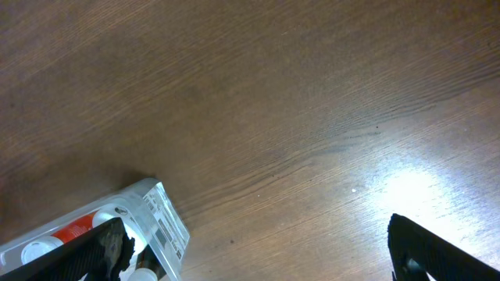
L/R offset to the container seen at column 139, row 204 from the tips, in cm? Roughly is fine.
Best guess: 12cm left.
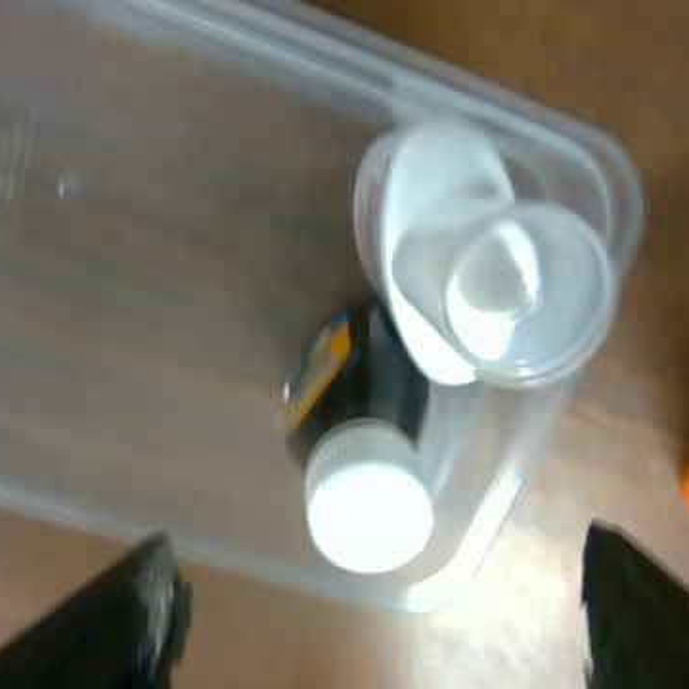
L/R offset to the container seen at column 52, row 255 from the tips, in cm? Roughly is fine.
Best guess: 12cm left.
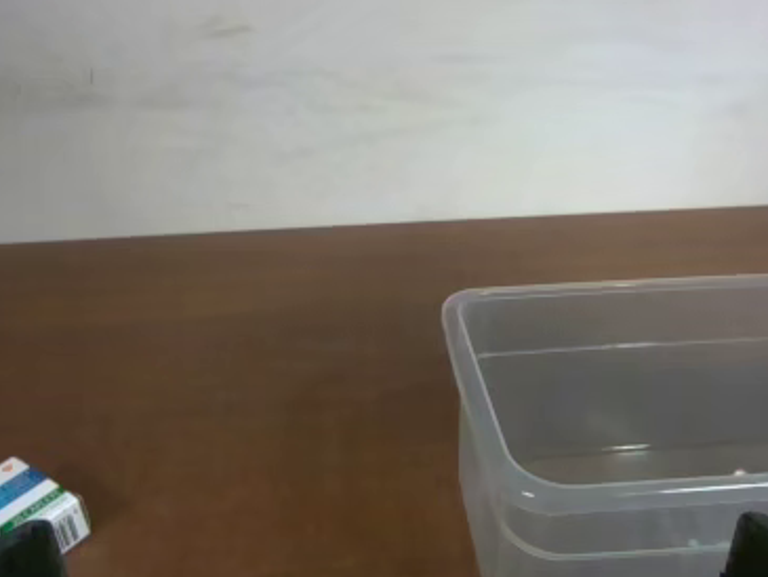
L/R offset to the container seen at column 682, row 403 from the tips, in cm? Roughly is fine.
Best guess: 14cm right.
